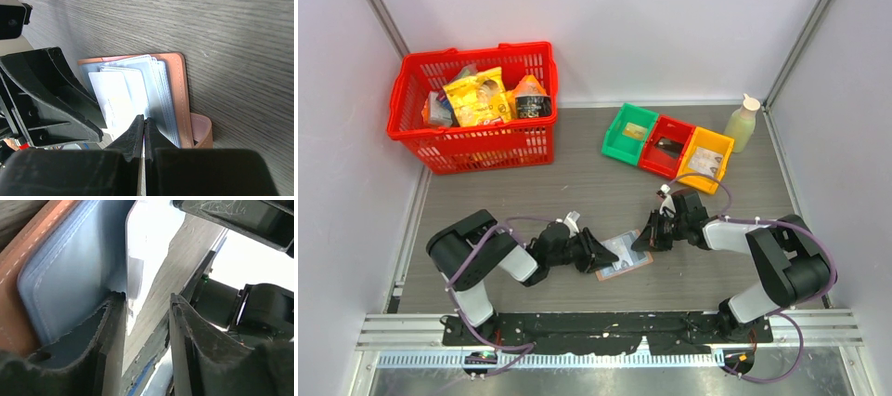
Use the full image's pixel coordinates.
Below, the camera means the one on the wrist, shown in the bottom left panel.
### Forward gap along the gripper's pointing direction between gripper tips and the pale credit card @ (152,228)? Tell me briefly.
2.5 centimetres in the pointing direction.

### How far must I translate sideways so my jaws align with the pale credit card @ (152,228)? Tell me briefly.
0.3 centimetres to the right, more or less.

